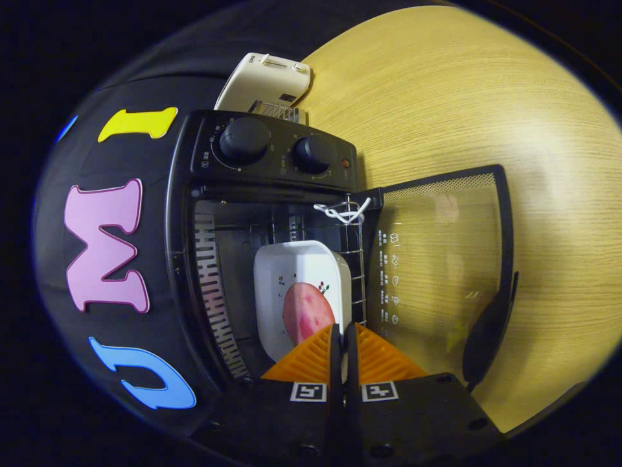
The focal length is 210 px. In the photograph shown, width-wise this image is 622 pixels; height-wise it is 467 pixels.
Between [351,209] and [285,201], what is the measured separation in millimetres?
62

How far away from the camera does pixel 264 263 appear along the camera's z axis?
9.44 inches

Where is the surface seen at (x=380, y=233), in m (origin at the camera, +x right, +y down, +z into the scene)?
(0.072, -0.001, 0.213)

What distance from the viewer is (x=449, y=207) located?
0.153 meters

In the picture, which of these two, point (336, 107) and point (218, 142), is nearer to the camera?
point (218, 142)

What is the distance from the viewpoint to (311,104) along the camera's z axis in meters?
0.304

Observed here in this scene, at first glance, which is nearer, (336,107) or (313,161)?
(313,161)

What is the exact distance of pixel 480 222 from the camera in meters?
0.132

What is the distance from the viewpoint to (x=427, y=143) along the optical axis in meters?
0.170

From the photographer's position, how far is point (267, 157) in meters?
0.143

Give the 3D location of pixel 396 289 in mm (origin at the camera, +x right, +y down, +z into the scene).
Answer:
(87, 67, 200)

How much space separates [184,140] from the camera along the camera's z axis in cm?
10.7

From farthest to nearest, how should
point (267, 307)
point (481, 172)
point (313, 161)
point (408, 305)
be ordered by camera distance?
point (267, 307) > point (408, 305) > point (313, 161) > point (481, 172)

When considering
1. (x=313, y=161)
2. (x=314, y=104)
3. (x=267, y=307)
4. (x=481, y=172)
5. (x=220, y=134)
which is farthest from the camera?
(x=314, y=104)

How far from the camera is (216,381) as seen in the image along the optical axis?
103 millimetres

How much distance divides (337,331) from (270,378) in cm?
6.8

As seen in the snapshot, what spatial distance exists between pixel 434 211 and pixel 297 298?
0.158 metres

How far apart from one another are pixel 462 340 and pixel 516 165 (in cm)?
19.2

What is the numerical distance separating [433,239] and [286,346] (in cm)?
19.8

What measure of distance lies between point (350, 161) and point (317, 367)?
0.639ft

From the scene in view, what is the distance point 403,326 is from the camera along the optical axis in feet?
0.635

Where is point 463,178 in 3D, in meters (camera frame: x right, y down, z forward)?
(0.102, -0.045, 0.114)

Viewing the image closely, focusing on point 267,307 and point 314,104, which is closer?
point 267,307
